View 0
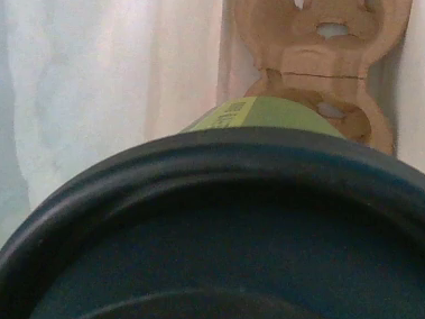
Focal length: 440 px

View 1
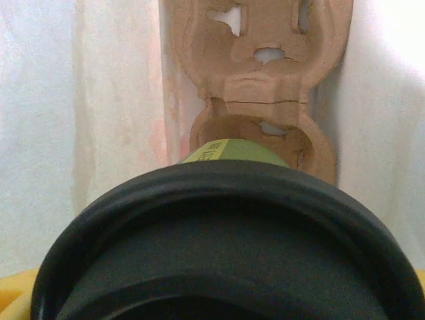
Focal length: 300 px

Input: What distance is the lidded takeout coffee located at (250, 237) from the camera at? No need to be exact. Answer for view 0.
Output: About 2 inches
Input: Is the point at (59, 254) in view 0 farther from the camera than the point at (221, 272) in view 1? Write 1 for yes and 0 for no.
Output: 1
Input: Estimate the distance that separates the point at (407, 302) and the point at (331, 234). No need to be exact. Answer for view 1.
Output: About 1 inch
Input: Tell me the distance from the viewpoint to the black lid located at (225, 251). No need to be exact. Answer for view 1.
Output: About 2 inches
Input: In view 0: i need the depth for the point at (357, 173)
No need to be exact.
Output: About 2 inches
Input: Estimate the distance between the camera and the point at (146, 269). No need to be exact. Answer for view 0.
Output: About 2 inches
